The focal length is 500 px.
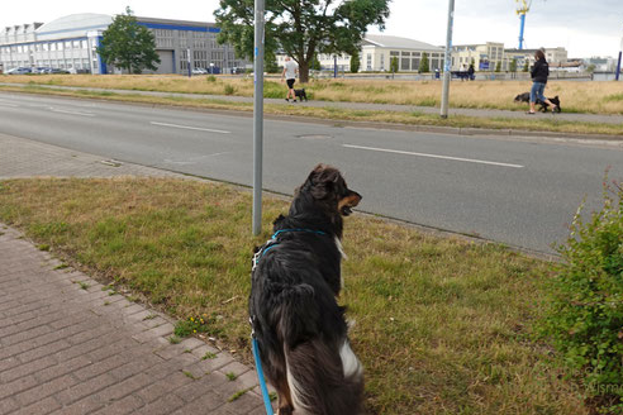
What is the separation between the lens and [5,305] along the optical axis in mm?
3944

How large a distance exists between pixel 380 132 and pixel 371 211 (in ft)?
28.1

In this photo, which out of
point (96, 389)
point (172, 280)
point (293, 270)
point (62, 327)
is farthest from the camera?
point (172, 280)

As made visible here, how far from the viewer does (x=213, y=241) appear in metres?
5.16

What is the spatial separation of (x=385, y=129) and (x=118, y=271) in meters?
11.9

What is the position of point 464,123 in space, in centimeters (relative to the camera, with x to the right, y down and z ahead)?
(456, -252, 1470)

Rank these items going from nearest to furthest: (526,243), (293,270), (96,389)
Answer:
1. (293,270)
2. (96,389)
3. (526,243)

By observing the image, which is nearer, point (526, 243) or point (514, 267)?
point (514, 267)

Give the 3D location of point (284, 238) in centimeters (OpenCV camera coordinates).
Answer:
(-15, 17, 280)

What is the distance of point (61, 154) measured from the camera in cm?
1068

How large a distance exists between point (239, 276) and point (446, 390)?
2.11 metres

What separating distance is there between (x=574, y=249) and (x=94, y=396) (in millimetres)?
2773

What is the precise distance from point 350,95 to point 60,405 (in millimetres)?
23683

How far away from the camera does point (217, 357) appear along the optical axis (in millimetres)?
3270

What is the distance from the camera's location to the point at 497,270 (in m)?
4.31

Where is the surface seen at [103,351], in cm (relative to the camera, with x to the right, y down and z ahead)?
(-138, 95, 334)

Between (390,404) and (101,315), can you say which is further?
(101,315)

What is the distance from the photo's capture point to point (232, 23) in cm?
3622

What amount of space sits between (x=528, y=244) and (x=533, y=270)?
1.28 meters

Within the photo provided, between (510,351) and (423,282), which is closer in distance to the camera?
(510,351)

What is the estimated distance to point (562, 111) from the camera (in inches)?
720

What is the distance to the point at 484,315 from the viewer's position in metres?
3.59

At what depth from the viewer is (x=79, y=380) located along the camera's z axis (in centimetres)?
301
